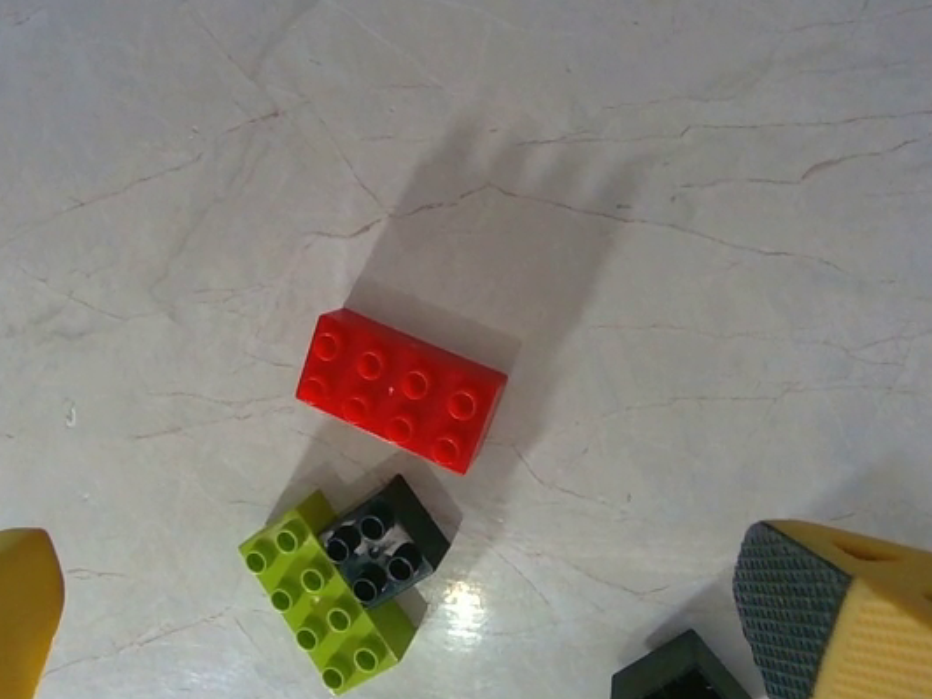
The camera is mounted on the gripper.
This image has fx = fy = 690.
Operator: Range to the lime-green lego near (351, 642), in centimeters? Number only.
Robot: 23.9
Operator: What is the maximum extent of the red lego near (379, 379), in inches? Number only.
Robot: 2.5
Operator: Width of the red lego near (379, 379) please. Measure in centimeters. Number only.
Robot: 3.4
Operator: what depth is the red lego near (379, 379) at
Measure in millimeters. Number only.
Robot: 223
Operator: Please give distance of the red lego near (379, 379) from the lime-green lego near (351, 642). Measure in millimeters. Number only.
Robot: 95
